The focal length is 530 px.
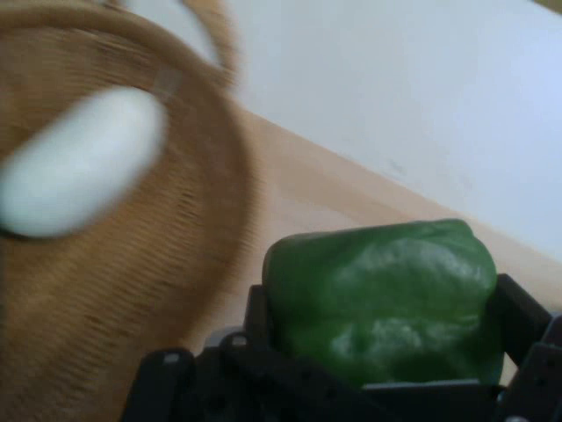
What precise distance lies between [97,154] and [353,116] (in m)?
0.211

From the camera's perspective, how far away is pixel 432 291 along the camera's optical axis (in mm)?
149

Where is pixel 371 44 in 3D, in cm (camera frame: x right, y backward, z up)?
(7.6, -45.4, 14.1)

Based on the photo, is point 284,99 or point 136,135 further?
point 284,99

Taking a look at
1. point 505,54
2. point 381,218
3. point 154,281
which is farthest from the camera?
point 505,54

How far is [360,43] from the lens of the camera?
453 millimetres

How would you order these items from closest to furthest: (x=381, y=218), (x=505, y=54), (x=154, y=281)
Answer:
(x=154, y=281), (x=381, y=218), (x=505, y=54)

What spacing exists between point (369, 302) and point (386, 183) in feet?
0.931

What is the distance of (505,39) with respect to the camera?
1.548 ft

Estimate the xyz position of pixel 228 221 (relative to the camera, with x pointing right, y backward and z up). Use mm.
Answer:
(-33, -327, -7)

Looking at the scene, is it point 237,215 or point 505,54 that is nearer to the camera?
point 237,215

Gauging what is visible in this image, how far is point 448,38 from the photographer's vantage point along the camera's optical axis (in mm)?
465

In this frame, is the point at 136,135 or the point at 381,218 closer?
the point at 136,135

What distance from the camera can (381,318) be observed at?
14.4 centimetres

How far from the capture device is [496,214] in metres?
0.423

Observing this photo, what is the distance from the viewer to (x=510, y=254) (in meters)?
0.415

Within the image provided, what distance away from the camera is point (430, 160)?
42.9 cm

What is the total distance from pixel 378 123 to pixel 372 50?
2.66 inches

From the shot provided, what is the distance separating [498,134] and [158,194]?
0.930 feet

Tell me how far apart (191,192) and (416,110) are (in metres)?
0.210

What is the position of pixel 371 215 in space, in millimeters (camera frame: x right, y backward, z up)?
(69, -409, -4)

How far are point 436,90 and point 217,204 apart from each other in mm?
228

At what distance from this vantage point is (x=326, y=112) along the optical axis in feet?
1.410
